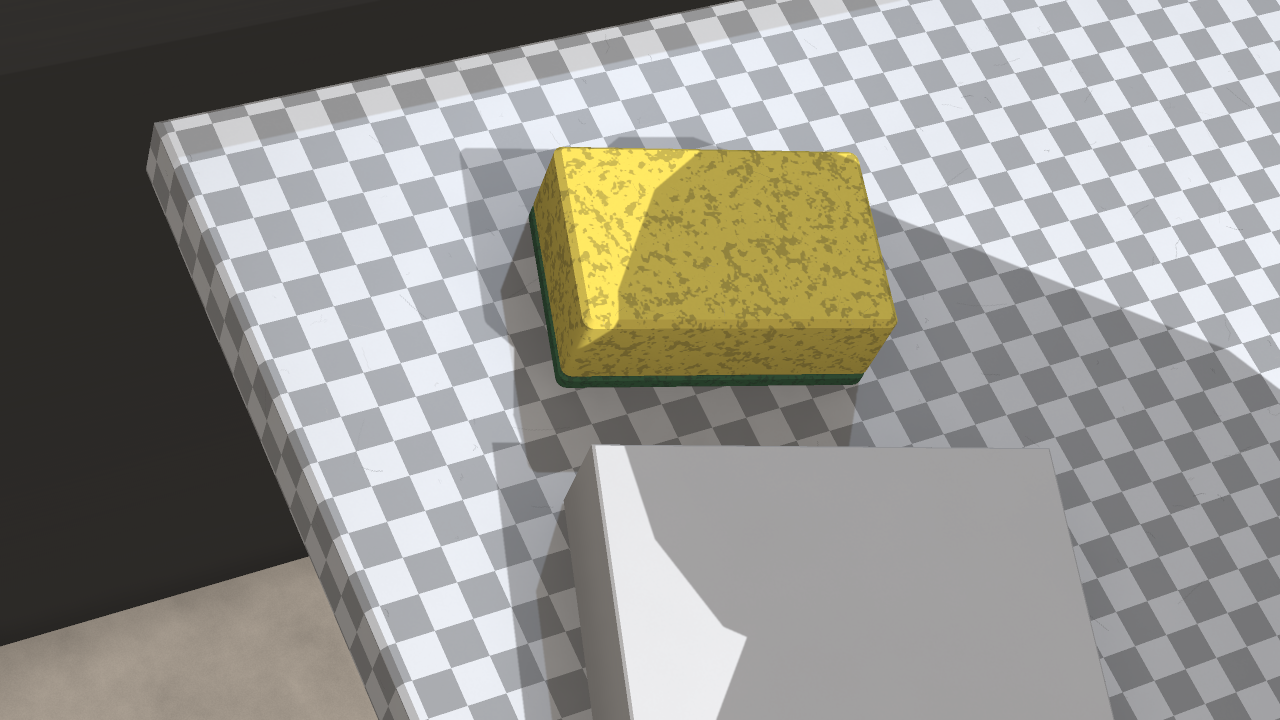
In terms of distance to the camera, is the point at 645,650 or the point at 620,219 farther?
the point at 620,219

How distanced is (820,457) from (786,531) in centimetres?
2.8

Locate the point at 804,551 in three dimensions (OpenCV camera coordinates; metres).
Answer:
(0.047, 0.055, 0.744)

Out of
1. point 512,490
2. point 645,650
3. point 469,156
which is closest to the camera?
point 645,650

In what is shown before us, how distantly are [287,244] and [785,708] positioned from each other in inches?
8.40

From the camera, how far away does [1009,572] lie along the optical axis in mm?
758

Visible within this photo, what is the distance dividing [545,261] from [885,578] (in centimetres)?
14.8

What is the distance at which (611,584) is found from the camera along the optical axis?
72.3cm

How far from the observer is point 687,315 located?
77.4cm

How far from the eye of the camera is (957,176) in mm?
879

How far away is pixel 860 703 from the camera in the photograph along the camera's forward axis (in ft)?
2.37

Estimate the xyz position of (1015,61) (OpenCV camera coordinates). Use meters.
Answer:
(0.132, -0.105, 0.913)

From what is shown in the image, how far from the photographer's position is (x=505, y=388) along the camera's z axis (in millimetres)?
789

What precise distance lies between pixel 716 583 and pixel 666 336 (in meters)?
0.08

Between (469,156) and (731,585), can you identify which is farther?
(469,156)

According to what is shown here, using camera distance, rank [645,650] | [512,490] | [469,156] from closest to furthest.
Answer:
1. [645,650]
2. [512,490]
3. [469,156]

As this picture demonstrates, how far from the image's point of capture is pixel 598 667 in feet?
2.41

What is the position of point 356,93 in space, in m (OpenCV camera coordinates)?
(-0.091, -0.085, 0.831)

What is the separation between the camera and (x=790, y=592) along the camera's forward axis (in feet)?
2.41

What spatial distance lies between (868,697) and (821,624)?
25mm

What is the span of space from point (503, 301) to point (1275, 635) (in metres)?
0.26

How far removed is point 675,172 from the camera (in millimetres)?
800
